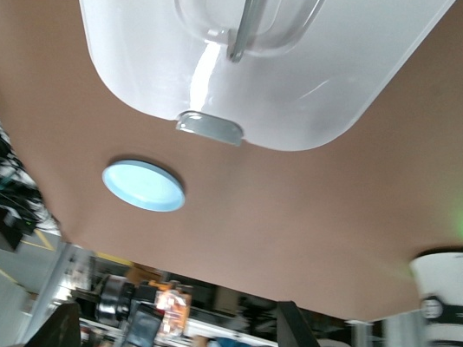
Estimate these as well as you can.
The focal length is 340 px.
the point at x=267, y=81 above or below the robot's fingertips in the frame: above
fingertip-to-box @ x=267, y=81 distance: 18.7 centimetres
